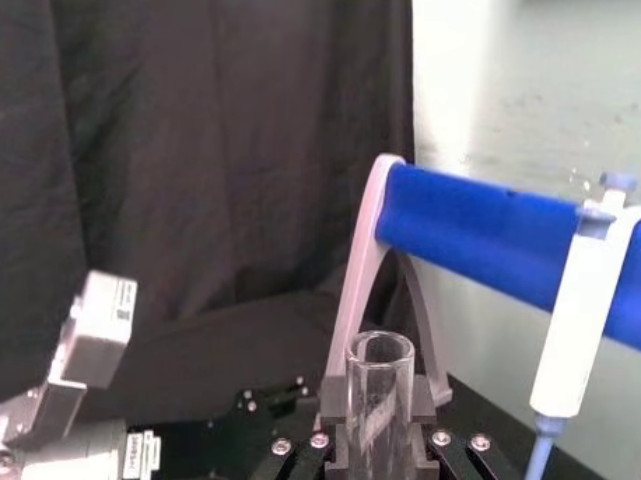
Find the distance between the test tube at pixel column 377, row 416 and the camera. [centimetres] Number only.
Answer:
13.5
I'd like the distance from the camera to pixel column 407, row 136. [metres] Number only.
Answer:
0.896
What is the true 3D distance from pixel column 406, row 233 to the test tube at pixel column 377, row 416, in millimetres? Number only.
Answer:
333
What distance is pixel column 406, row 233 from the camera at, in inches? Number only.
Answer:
18.1
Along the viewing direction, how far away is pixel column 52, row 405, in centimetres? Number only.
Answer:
28.2
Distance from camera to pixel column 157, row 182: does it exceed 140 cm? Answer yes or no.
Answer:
No
